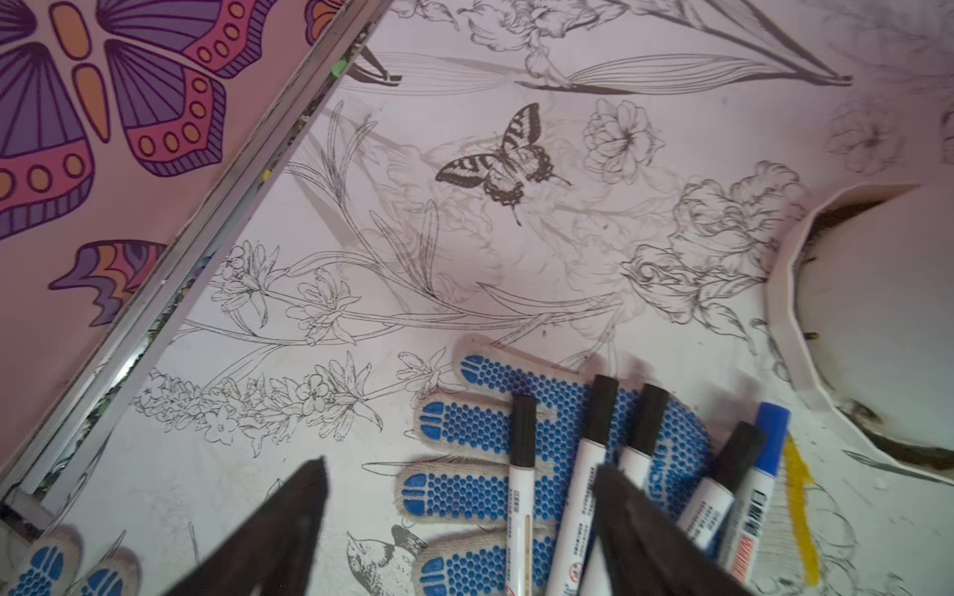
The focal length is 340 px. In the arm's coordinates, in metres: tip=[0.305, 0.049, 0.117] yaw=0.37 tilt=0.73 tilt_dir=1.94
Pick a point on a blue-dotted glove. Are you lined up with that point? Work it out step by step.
Blue-dotted glove: pixel (465, 422)
Going straight down, the gripper lands at: (454, 436)
Gap right in the image ≈ 0.006 m
Gap up in the image ≈ 0.007 m
Image right, in the arm's axes = (cos(yaw), sin(yaw)) = (cos(0.37), sin(0.37)) = (0.932, 0.362)
Image up, in the arm's axes = (-sin(yaw), cos(yaw)) = (-0.362, 0.932)
Move = gap right × image right + gap up × image up = 0.006 × (0.932, 0.362) + 0.007 × (-0.362, 0.932) = (0.003, 0.009) m
Goal = tip + move = (0.305, 0.049) + (0.003, 0.009) = (0.308, 0.058) m
Distance to move = √(0.003² + 0.009²) = 0.009 m
Lined up (within 0.02 m)? 0.009 < 0.02, so yes
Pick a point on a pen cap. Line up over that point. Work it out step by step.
Pen cap: pixel (601, 408)
Going straight down, the gripper lands at: (454, 436)
Gap right in the image ≈ 0.082 m
Gap up in the image ≈ 0.014 m
Image right, in the arm's axes = (cos(yaw), sin(yaw)) = (cos(0.37), sin(0.37)) = (0.932, 0.362)
Image up, in the arm's axes = (-sin(yaw), cos(yaw)) = (-0.362, 0.932)
Move = gap right × image right + gap up × image up = 0.082 × (0.932, 0.362) + 0.014 × (-0.362, 0.932) = (0.071, 0.043) m
Goal = tip + move = (0.305, 0.049) + (0.071, 0.043) = (0.376, 0.092) m
Distance to move = √(0.071² + 0.043²) = 0.083 m
Lined up to begin with (within 0.02 m)? 0.083 ≥ 0.02, so no
